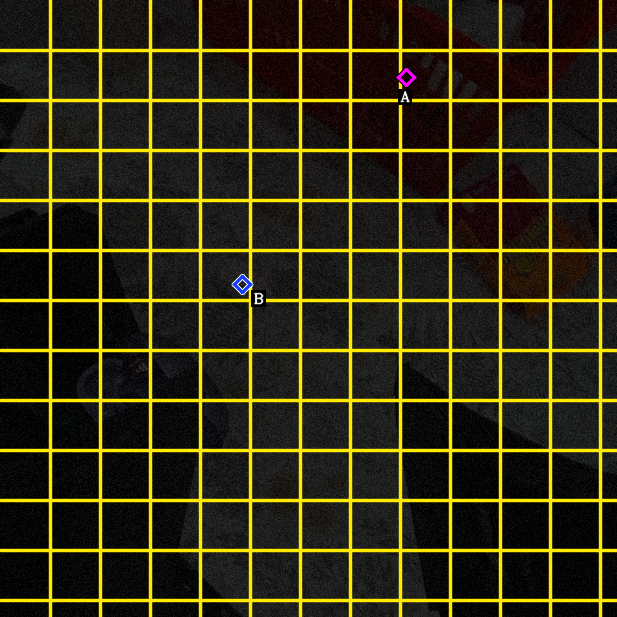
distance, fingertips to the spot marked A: 41.7cm
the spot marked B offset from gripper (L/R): Left: 6.7cm
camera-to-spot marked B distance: 54.7cm
